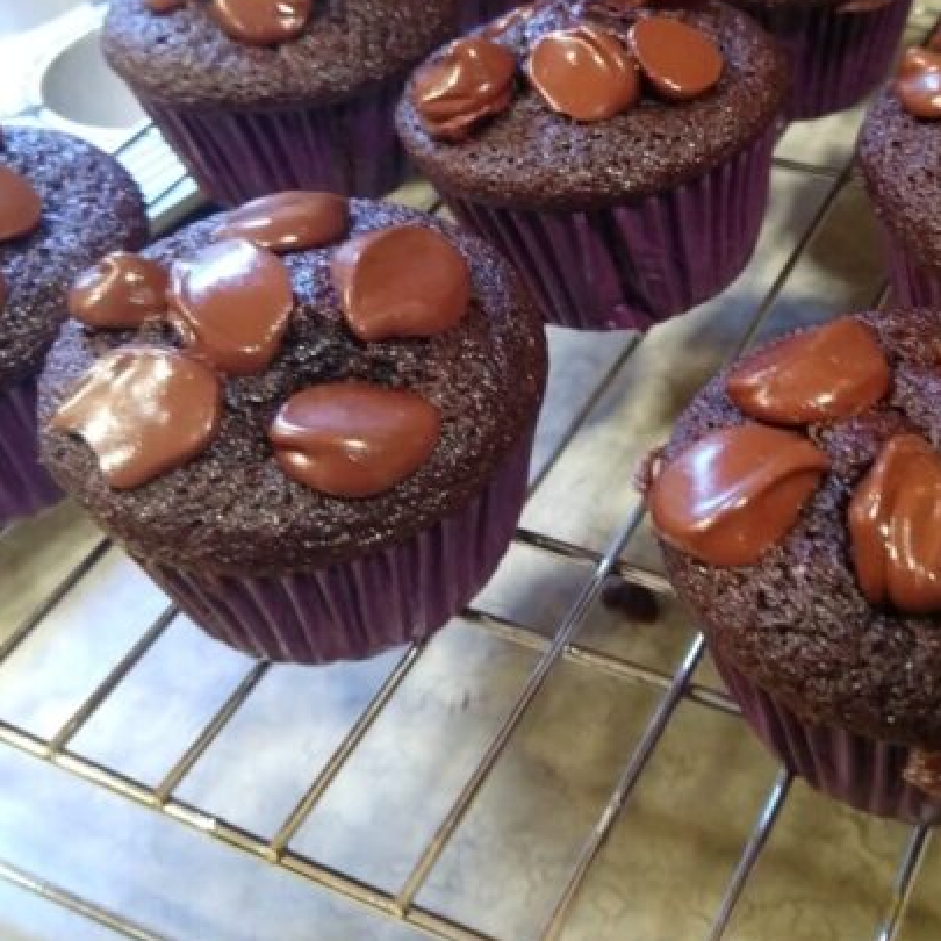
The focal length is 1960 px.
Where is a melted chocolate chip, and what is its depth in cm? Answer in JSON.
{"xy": [916, 530], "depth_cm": 23.8}
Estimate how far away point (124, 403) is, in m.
0.27
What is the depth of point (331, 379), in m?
0.27
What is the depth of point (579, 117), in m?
0.32
